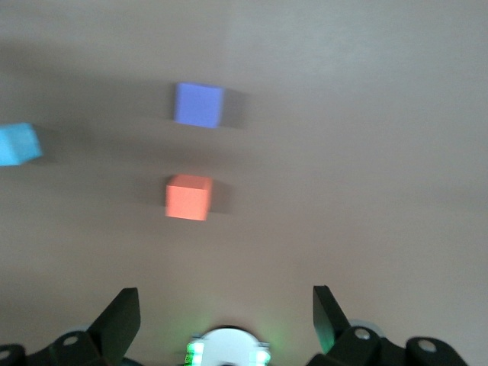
Which direction should the gripper move sideways to give the blue block near <199, 101> a wide berth?
Answer: right
Tell me if the orange block near <188, 192> is up or down from the blue block near <199, 101> in this photo.
Answer: down
Is the claw currently positioned right of the orange block near <188, 192>?
Answer: Yes
